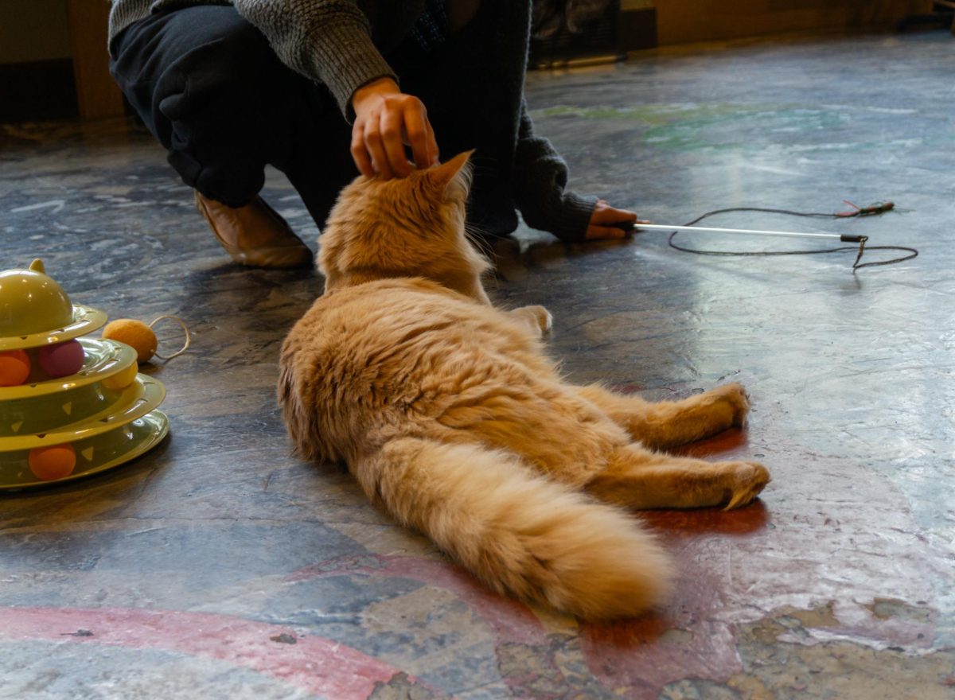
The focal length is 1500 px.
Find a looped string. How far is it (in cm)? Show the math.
Pixel: (816, 215)
Edges: (669, 234), (917, 251)
Apparent size = √((917 − 669)² + (251 − 234)²) = 249 px
Actual size ≈ 41.0 cm
Depth = focal length × actual size ÷ apparent size = 1500 × 41.0 ÷ 249 = 247.0 cm
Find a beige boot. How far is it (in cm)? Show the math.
Pixel: (255, 234)
Edges: (196, 204), (310, 262)
Apparent size = √((310 − 196)² + (262 − 204)²) = 128 px
Actual size ≈ 21.7 cm
Depth = focal length × actual size ÷ apparent size = 1500 × 21.7 ÷ 128 = 254.3 cm
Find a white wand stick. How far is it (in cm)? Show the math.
Pixel: (745, 231)
Edges: (615, 225), (867, 239)
Apparent size = √((867 − 615)² + (239 − 225)²) = 252 px
Actual size ≈ 38.1 cm
Depth = focal length × actual size ÷ apparent size = 1500 × 38.1 ÷ 252 = 226.8 cm
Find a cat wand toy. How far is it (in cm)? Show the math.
Pixel: (785, 235)
Edges: (613, 223), (917, 252)
Apparent size = √((917 − 613)² + (252 − 223)²) = 305 px
Actual size ≈ 50.2 cm
Depth = focal length × actual size ÷ apparent size = 1500 × 50.2 ÷ 305 = 246.9 cm
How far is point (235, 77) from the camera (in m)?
2.296
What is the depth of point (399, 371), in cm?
170.0
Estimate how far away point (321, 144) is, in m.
2.436
